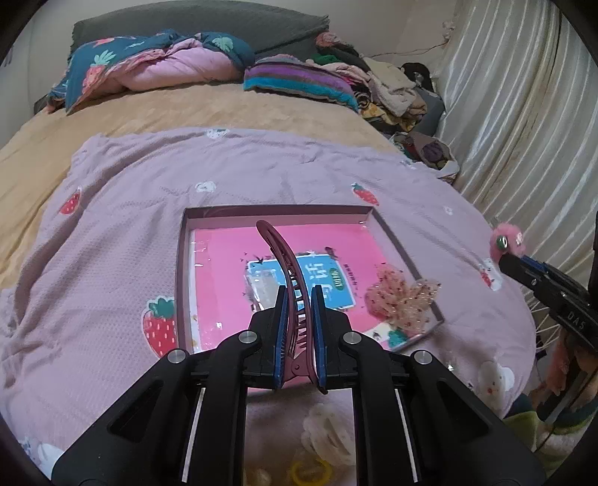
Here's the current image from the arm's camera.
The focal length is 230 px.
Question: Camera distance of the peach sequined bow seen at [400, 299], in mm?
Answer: 262 mm.

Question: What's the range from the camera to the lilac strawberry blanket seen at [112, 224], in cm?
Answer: Estimated at 23.7 cm.

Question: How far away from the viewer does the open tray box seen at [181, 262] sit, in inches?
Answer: Around 9.1 in.

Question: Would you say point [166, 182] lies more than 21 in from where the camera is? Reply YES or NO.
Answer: NO

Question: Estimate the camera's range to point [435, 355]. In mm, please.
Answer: Somewhere near 246 mm.

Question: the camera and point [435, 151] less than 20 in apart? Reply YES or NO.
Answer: NO

